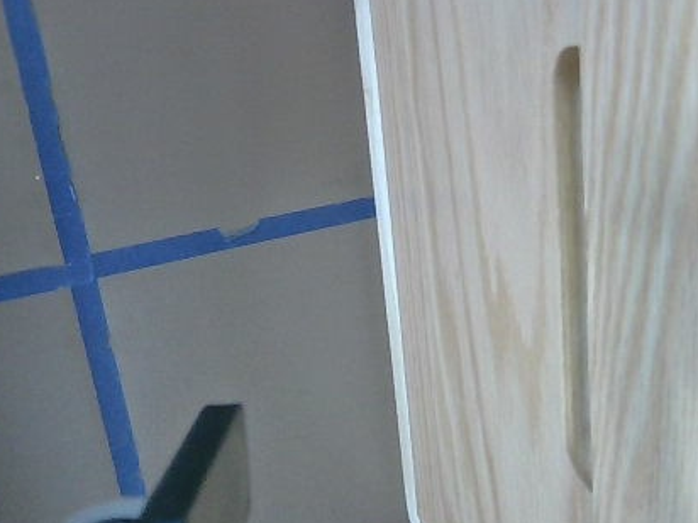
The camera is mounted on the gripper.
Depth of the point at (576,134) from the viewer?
It's 19.3 cm away.
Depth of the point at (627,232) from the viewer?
It's 17.9 cm away.
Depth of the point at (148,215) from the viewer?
It's 31.5 cm away.
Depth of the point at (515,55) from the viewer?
It's 20.8 cm away.
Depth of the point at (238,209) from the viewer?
It's 32.6 cm away.
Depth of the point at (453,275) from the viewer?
It's 28.0 cm away.
